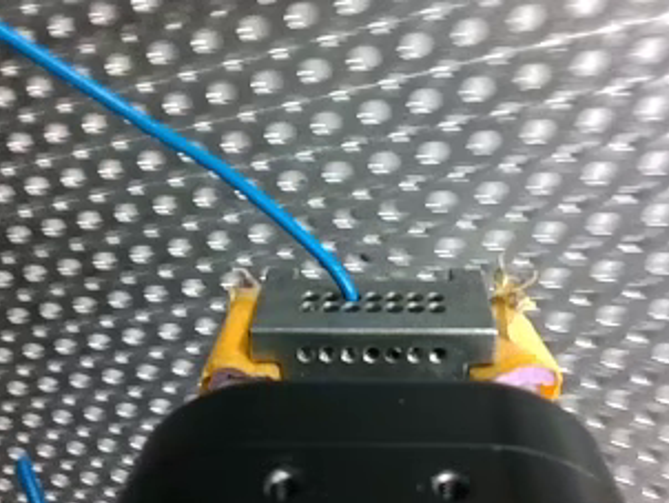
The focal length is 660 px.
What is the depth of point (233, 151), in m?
0.28
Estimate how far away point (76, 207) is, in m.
0.30
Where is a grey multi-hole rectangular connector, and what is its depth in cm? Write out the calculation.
Position in the image: (413, 333)
Edge pixels: (253, 325), (492, 325)
Apparent size = 492 - 253 = 239 px
True size ≈ 4.3 cm
Depth = focal length * true size / apparent size = 660 * 4.3 / 239 = 11.9 cm
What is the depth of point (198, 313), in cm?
31.5
